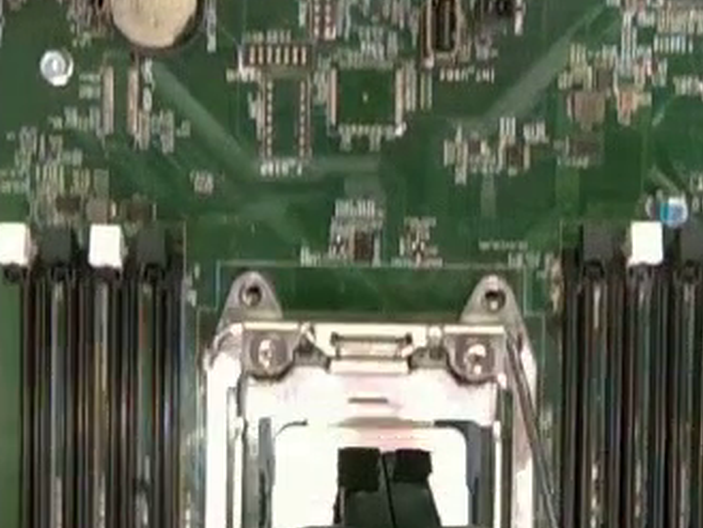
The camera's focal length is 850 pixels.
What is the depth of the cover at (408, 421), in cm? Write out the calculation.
Real size ≈ 7.6 cm
Edges: (205, 420), (537, 423)
Apparent size = √((537 − 205)² + (423 − 420)²) = 332 px
Depth = focal length × real size ÷ apparent size = 850 × 7.6 ÷ 332 = 19.5 cm
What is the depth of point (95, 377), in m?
0.195
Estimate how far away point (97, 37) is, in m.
0.198
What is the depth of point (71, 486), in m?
0.195
